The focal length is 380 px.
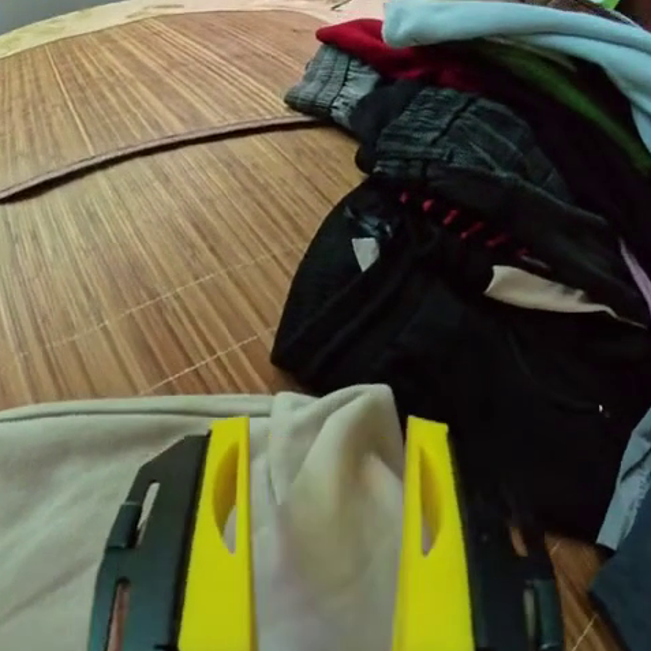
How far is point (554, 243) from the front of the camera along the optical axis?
342mm

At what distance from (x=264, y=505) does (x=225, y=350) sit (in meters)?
0.12

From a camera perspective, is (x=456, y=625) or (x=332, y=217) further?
(x=332, y=217)

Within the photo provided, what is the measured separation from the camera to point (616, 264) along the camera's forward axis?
0.35 meters

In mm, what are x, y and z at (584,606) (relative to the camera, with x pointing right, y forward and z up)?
(218, 211, -210)

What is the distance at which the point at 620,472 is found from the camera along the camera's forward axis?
10.52 inches

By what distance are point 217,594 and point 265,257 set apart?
302 mm

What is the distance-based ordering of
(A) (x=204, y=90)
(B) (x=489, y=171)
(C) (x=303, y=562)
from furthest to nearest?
(A) (x=204, y=90), (B) (x=489, y=171), (C) (x=303, y=562)

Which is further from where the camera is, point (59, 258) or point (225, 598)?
point (59, 258)

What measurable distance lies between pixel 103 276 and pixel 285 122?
1.077 ft

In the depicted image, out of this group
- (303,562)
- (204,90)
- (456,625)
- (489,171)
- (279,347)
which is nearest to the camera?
(456,625)

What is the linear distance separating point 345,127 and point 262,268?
28.8cm

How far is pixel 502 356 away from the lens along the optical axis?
305 millimetres

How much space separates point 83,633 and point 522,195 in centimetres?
47.3

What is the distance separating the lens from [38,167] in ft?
1.19

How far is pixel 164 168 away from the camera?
38.8cm

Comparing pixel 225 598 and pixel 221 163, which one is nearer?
pixel 225 598

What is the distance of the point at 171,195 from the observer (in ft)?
1.19

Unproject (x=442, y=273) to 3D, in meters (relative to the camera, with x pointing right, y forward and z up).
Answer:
(0.103, 0.336, 0.048)

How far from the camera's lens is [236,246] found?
1.112ft

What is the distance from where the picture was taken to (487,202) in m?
0.34

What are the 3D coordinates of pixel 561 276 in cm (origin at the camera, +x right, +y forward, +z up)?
(23.4, 35.0, 6.1)

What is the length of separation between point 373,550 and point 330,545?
0.03m
